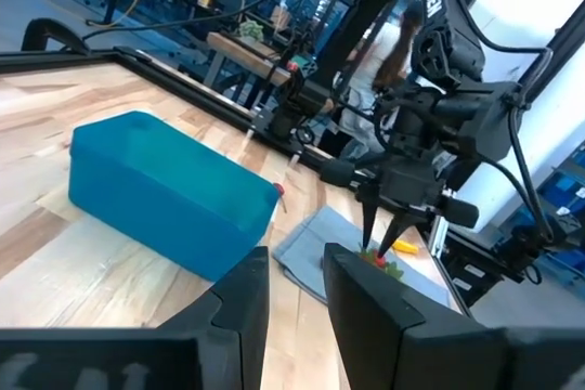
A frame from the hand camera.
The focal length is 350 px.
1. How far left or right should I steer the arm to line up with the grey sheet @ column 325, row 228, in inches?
Something like 3.2 in right.
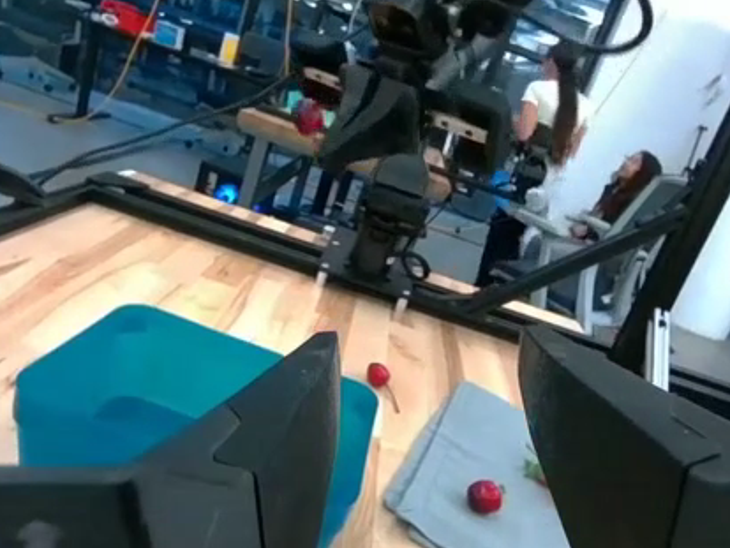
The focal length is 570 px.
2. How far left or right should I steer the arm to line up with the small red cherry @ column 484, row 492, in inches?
Something like 2.6 in right.
